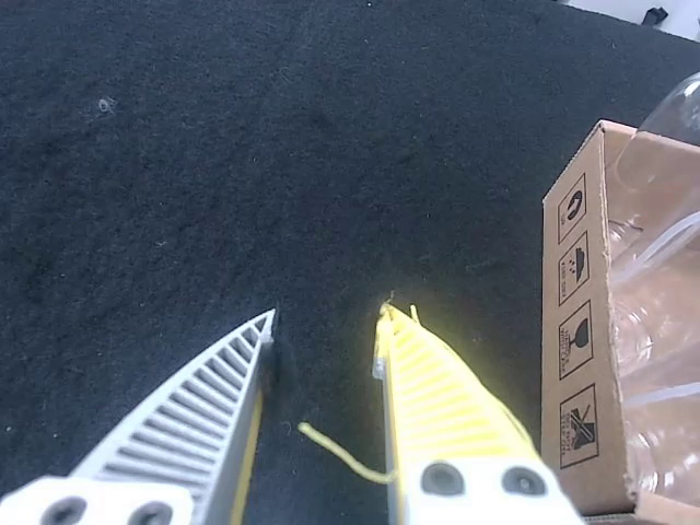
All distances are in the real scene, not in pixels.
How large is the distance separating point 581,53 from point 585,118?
0.067m

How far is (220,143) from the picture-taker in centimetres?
23.0

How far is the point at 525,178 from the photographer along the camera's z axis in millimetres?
229

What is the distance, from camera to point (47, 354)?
16.5cm

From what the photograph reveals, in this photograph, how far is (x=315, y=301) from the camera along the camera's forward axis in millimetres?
184

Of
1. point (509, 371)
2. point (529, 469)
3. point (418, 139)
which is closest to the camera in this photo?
point (529, 469)

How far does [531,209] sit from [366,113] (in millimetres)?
94

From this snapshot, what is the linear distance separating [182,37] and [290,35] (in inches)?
2.40

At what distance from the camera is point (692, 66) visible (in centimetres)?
30.2

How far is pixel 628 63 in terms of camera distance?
29.5cm

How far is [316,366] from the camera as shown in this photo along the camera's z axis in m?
0.170

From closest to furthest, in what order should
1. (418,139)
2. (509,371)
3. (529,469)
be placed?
(529,469)
(509,371)
(418,139)

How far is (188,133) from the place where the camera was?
0.232m

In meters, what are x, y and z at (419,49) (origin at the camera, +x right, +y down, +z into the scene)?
(0.042, -0.125, 0.290)

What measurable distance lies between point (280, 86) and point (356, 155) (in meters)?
0.064

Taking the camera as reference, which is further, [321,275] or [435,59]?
[435,59]

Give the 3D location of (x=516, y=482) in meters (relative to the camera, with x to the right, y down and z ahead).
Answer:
(0.026, 0.034, 0.076)

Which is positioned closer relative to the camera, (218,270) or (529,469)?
(529,469)

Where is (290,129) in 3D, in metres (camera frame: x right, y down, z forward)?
(-0.028, -0.065, 0.240)

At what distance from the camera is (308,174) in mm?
222

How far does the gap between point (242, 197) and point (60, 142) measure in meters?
0.089

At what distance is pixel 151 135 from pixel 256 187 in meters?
0.059

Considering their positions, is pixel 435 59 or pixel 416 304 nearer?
pixel 416 304
